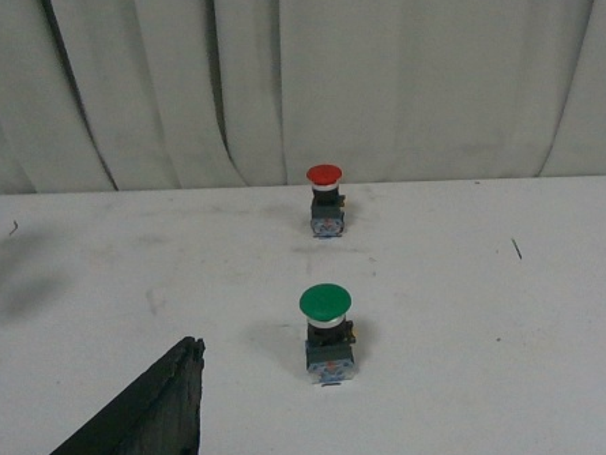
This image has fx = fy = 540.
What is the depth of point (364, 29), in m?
0.584
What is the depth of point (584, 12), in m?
0.583
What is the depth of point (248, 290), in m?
0.533
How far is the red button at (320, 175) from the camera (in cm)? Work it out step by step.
Physical size ≈ 3.7 cm
Endpoints: (307, 175), (341, 175)
Size in pixels = 341 - 307 = 34 px
Distance from the camera = focal length * physical size / size in pixels = 540 * 3.7 / 34 = 58.8 cm
